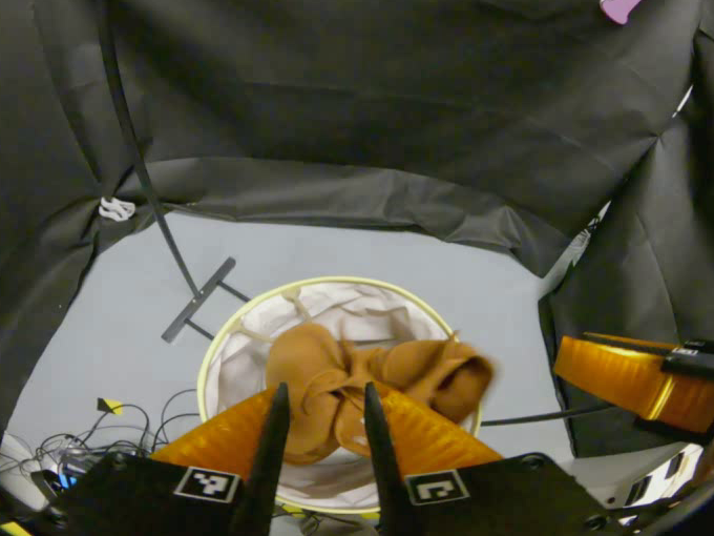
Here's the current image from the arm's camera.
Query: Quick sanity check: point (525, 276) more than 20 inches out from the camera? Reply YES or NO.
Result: YES.
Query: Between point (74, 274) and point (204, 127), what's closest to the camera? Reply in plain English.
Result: Out of point (74, 274) and point (204, 127), closest to the camera is point (204, 127).
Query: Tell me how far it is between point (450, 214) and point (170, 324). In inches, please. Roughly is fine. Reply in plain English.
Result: The distance of point (450, 214) from point (170, 324) is about 33 inches.
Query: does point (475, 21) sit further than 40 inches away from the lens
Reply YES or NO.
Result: NO.
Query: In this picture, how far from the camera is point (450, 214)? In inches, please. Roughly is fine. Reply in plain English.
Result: The depth at point (450, 214) is 36 inches.
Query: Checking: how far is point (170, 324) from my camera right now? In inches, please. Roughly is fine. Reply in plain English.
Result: In this image, the depth of point (170, 324) is roughly 29 inches.
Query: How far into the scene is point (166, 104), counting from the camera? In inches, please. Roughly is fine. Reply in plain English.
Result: The range from the camera to point (166, 104) is 22 inches.
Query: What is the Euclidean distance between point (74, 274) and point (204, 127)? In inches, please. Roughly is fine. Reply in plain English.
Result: A straight line from point (74, 274) to point (204, 127) would be 26 inches long.
